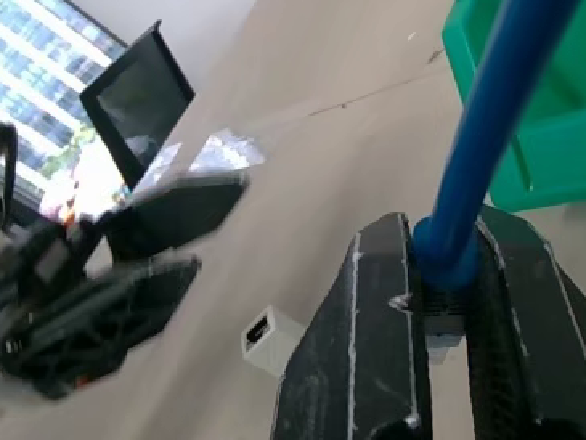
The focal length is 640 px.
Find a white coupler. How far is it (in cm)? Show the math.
Position in the image: (265, 338)
Edges: (255, 367), (284, 315)
Apparent span = sqrt((284 - 255)^2 + (367 - 315)^2) = 60 px
Real span: about 2.6 cm
Distance from the camera = focal length * real span / apparent span = 640 * 2.6 / 60 = 27.7 cm
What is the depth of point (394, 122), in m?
0.359
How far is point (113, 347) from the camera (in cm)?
24.5
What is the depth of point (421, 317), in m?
0.068
